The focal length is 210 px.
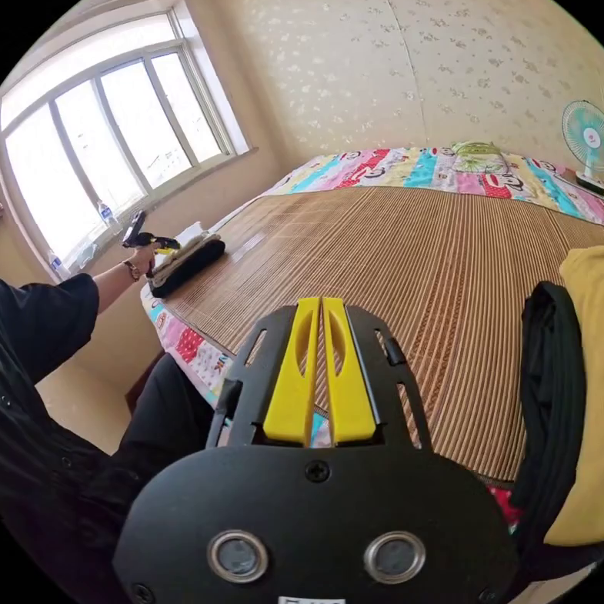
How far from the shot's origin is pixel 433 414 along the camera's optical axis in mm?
279

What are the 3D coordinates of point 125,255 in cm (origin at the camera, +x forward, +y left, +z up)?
(133.3, 137.9, 36.4)

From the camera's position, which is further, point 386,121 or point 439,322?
point 386,121

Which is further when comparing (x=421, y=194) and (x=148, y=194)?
(x=148, y=194)

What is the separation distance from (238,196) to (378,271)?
75.21 inches

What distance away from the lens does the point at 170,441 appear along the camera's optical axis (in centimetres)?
41.0

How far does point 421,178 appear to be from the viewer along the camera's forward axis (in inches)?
36.19

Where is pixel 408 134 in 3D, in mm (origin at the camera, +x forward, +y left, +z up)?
(1306, -840, 1377)

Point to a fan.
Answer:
[590, 135]

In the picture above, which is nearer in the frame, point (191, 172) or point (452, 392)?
point (452, 392)

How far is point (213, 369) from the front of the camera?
1.693 ft

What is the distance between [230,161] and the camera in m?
1.846

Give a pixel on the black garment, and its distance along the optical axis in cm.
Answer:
(186,267), 90.1 cm

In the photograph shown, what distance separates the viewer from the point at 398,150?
1.390 metres

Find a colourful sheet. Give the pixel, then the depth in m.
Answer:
(425, 167), 1.031 m

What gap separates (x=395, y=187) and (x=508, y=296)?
0.773 meters

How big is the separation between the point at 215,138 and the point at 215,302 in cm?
225.1

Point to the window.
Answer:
(101, 152)

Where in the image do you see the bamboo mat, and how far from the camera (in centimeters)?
(409,251), 56.3 centimeters

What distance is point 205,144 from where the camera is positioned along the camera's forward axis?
1834mm

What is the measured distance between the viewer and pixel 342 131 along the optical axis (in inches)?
63.64

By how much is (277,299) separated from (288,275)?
0.360 feet
